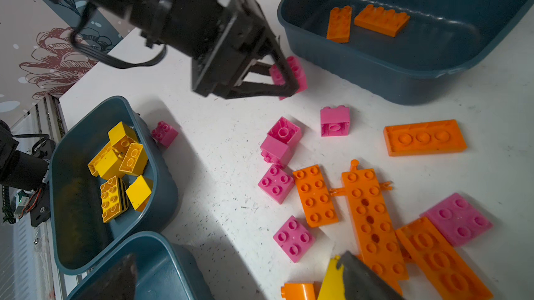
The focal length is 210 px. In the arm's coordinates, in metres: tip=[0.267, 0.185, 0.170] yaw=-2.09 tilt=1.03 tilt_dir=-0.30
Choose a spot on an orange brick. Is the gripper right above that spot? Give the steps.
Orange brick: at (464, 292)
Where the gripper would land: (287, 270)
Error right in the image ≈ 0.137 m
Error up in the image ≈ -0.015 m
Image right, in the arm's axes = (cos(yaw), sin(yaw)) = (cos(-2.09), sin(-2.09)) = (-0.496, -0.868)
Image up, in the arm's axes = (-sin(yaw), cos(yaw)) = (0.868, -0.496)
Move = error right × image right + error up × image up = 0.137 × (-0.496, -0.868) + (-0.015) × (0.868, -0.496) = (-0.081, -0.111) m
New position = tip + move = (0.267, 0.185) + (-0.081, -0.111) = (0.186, 0.074) m
Length of the move = √((-0.081)² + (-0.111)²) = 0.137 m
Lined up (within 0.02 m)? 0.137 ≥ 0.02, so no
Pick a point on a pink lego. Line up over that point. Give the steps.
Pink lego: at (456, 218)
Where the gripper would land: (287, 270)
Error right in the image ≈ 0.150 m
Error up in the image ≈ 0.035 m
Image right, in the arm's axes = (cos(yaw), sin(yaw)) = (cos(-2.09), sin(-2.09)) = (-0.496, -0.868)
Image up, in the arm's axes = (-sin(yaw), cos(yaw)) = (0.868, -0.496)
Move = error right × image right + error up × image up = 0.150 × (-0.496, -0.868) + 0.035 × (0.868, -0.496) = (-0.044, -0.148) m
New position = tip + move = (0.267, 0.185) + (-0.044, -0.148) = (0.223, 0.037) m
Length of the move = √((-0.044)² + (-0.148)²) = 0.154 m
Lined up before moving (within 0.02 m)? 0.154 ≥ 0.02, so no
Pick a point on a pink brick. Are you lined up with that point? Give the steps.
Pink brick: at (276, 182)
Where the gripper would land: (287, 270)
Error right in the image ≈ 0.000 m
Error up in the image ≈ 0.085 m
Image right, in the arm's axes = (cos(yaw), sin(yaw)) = (cos(-2.09), sin(-2.09)) = (-0.496, -0.868)
Image up, in the arm's axes = (-sin(yaw), cos(yaw)) = (0.868, -0.496)
Move = error right × image right + error up × image up = 0.000 × (-0.496, -0.868) + 0.085 × (0.868, -0.496) = (0.074, -0.042) m
New position = tip + move = (0.267, 0.185) + (0.074, -0.042) = (0.341, 0.143) m
Length of the move = √(0.074² + (-0.042)²) = 0.085 m
Lined up (within 0.02 m)? 0.085 ≥ 0.02, so no
